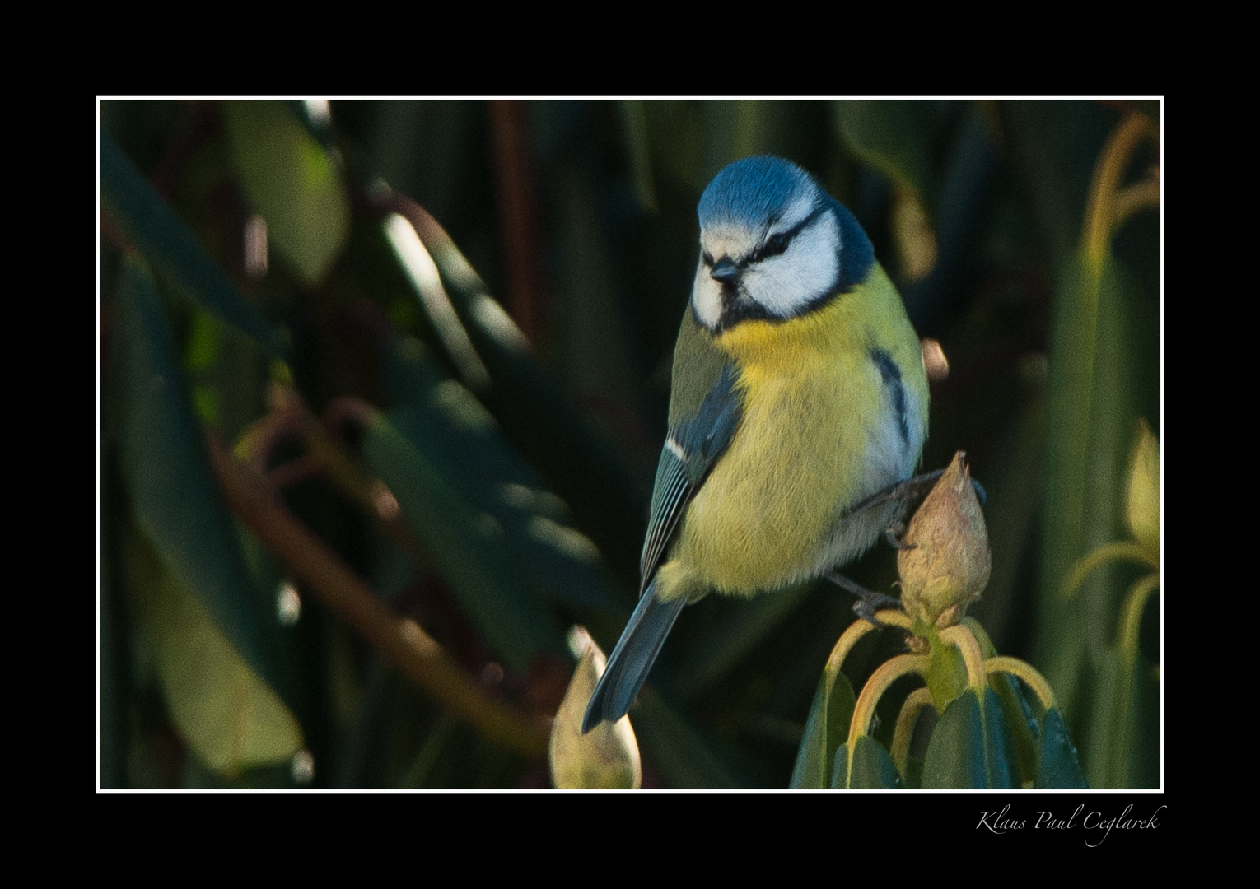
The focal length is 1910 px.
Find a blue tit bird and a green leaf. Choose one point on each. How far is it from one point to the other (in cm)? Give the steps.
Blue tit bird: pixel (774, 413), depth ≈ 35.7 cm
Green leaf: pixel (1088, 458), depth ≈ 38.4 cm
Offset across the image ≈ 6.6 cm
Depth offset = 38.4 - 35.7 = 2.7 cm
Total distance = √(offset across the image² + depth offset²) = √(6.6² + 2.7²) = 7.1 cm
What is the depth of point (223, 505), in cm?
38.5
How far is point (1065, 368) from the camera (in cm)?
38.7
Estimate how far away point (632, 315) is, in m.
0.427
